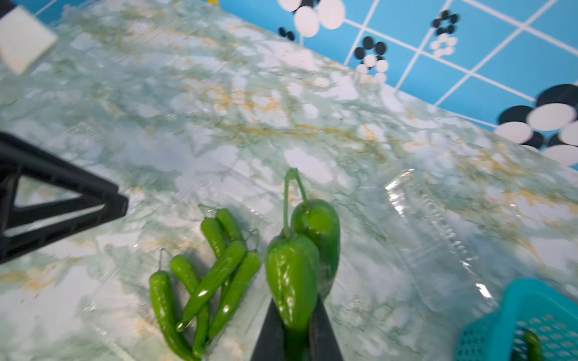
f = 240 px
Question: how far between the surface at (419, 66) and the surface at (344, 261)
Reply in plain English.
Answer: As the crow flies, the surface at (419, 66) to the surface at (344, 261) is 37.4 cm.

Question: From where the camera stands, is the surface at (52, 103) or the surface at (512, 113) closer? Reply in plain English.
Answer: Weighing the surface at (52, 103) against the surface at (512, 113) for camera distance, the nearer is the surface at (52, 103).

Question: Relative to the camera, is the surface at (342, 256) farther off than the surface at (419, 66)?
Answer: No.

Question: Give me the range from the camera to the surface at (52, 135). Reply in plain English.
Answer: The estimated depth of the surface at (52, 135) from the camera is 34.6 cm.

